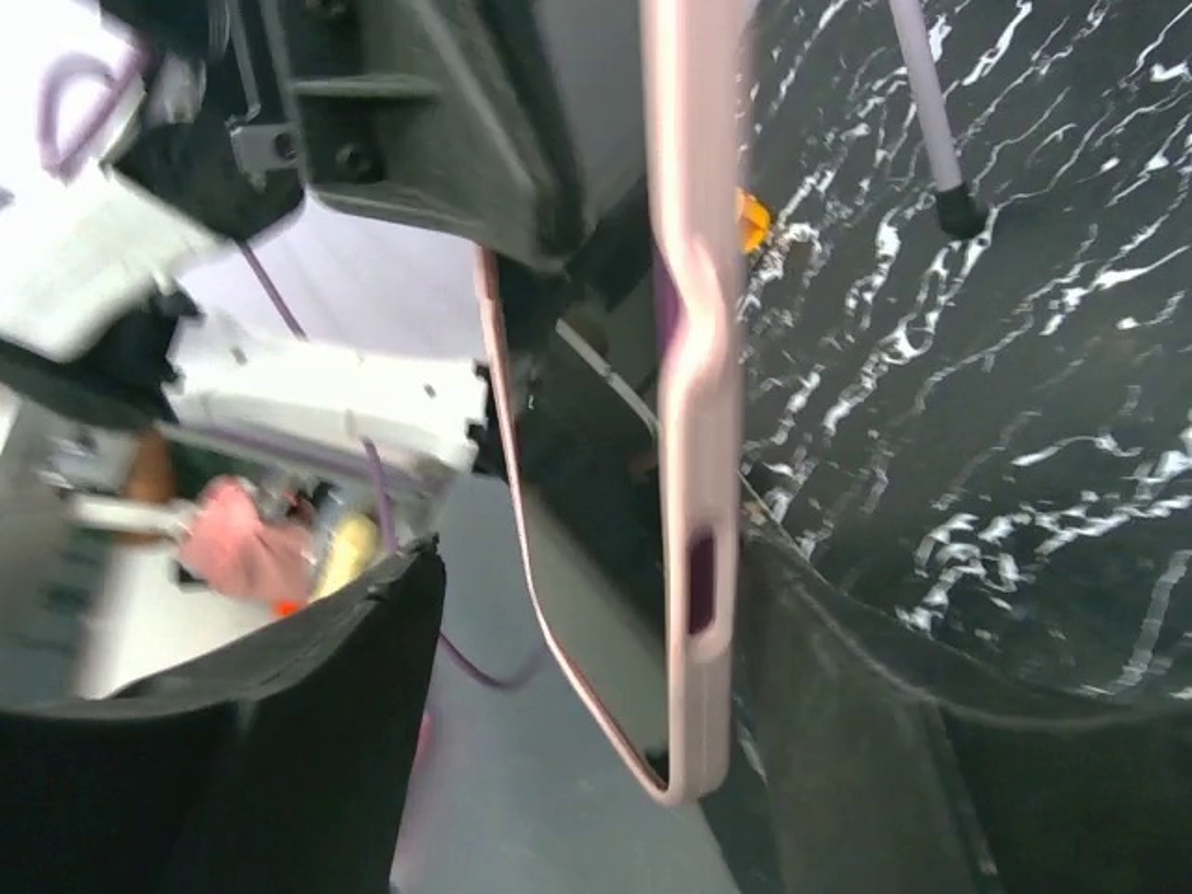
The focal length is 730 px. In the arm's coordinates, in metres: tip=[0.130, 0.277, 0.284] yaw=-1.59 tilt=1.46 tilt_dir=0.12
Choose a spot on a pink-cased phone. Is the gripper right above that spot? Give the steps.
Pink-cased phone: pixel (690, 38)
Spot straight below the gripper: (1108, 714)
Error right in the picture ≈ 0.082 m (measured parallel to the ground, though from here the point appears left of the landing spot)
Error up in the picture ≈ 0.016 m
Picture right, in the arm's axes = (cos(yaw), sin(yaw)) = (cos(-1.59), sin(-1.59)) = (-0.019, -1.000)
Picture up, in the arm's axes = (-sin(yaw), cos(yaw)) = (1.000, -0.019)
Move = error right × picture right + error up × picture up = 0.082 × (-0.019, -1.000) + 0.016 × (1.000, -0.019) = (0.014, -0.082) m
Goal = tip + move = (0.130, 0.277) + (0.014, -0.082) = (0.144, 0.195) m
Length of the move = √(0.014² + (-0.082)²) = 0.083 m
Lined up (within 0.02 m)? 0.083 ≥ 0.02, so no
